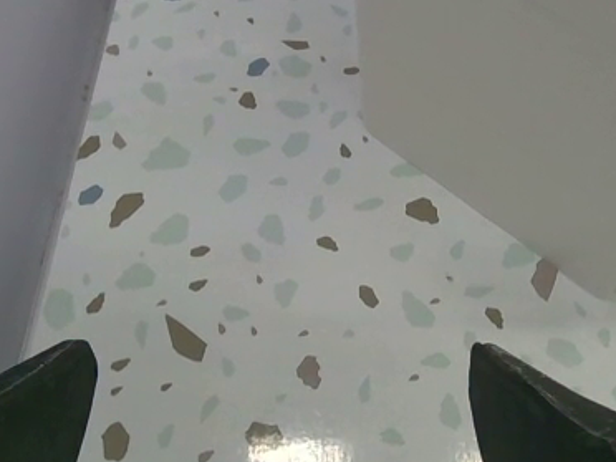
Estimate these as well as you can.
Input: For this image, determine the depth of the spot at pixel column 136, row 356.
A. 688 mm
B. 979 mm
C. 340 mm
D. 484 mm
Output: C
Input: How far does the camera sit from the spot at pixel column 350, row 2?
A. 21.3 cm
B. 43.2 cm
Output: B
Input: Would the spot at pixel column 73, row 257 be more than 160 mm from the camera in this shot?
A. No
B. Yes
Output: B
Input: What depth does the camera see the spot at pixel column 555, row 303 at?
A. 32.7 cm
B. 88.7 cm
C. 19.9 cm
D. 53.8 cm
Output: A
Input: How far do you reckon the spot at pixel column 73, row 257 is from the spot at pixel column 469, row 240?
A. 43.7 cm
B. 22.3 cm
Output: B
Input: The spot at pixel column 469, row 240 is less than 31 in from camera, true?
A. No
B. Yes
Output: B
